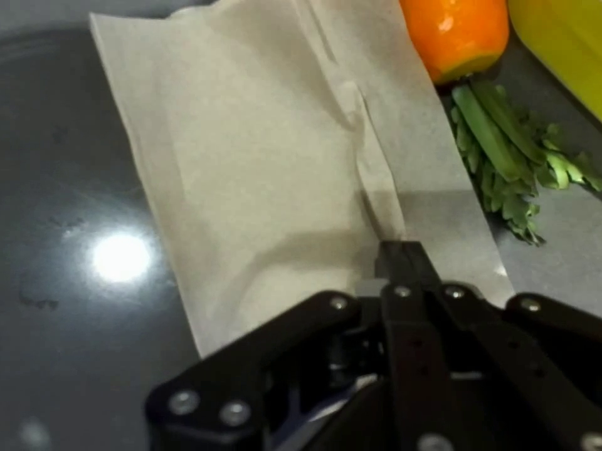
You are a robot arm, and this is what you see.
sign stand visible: no
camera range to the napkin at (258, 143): 18.2cm
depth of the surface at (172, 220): 18.0cm
